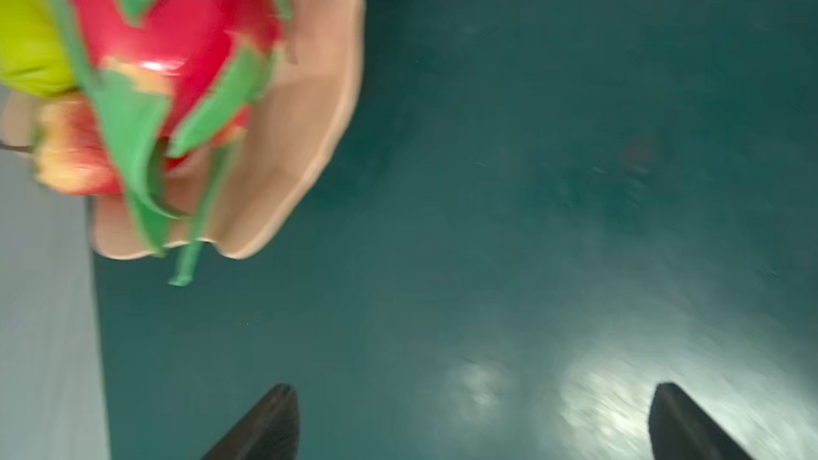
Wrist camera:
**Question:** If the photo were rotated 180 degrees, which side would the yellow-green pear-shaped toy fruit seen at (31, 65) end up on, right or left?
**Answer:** right

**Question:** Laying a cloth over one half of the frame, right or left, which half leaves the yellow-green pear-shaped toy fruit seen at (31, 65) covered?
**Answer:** left

